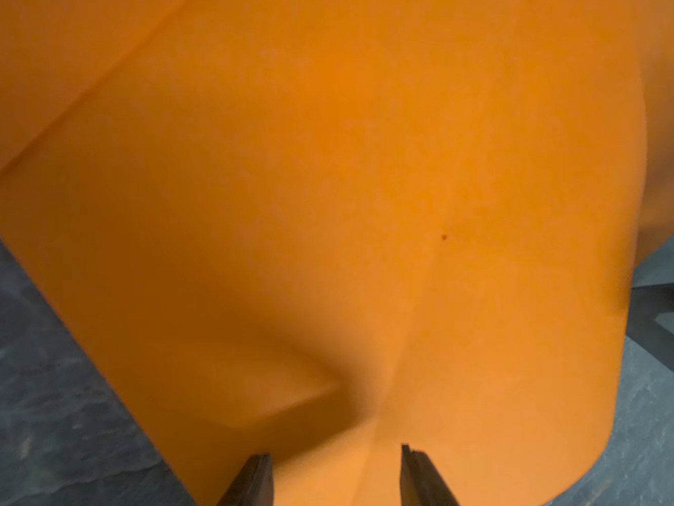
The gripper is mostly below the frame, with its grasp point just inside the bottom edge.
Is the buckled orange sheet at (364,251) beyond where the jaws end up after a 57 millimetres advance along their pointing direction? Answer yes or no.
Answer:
no
